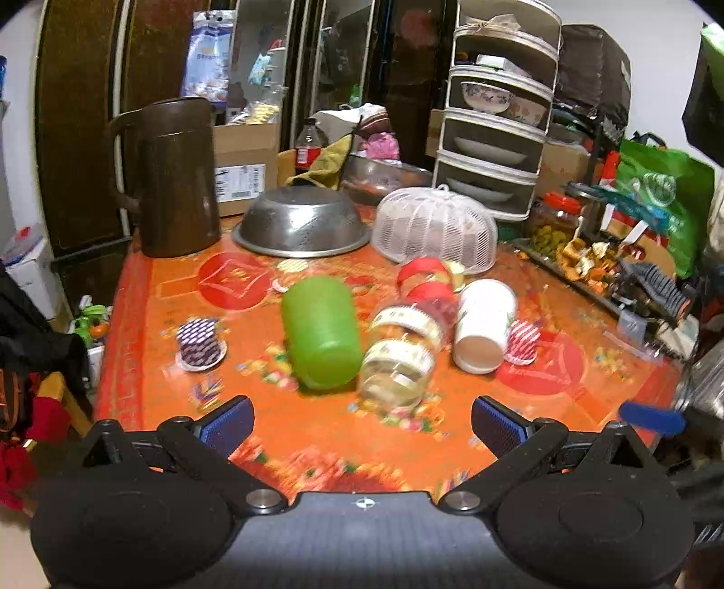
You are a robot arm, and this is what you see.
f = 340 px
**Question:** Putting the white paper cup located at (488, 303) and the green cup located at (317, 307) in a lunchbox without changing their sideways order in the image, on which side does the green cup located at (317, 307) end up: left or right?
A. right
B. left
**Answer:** B

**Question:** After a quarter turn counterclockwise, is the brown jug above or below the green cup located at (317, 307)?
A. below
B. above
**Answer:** A

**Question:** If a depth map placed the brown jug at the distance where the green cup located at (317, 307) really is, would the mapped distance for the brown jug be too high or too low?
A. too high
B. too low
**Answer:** B

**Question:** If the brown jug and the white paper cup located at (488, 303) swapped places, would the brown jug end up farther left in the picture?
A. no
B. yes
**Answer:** A

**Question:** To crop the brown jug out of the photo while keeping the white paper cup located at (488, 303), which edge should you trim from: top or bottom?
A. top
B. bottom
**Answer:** A

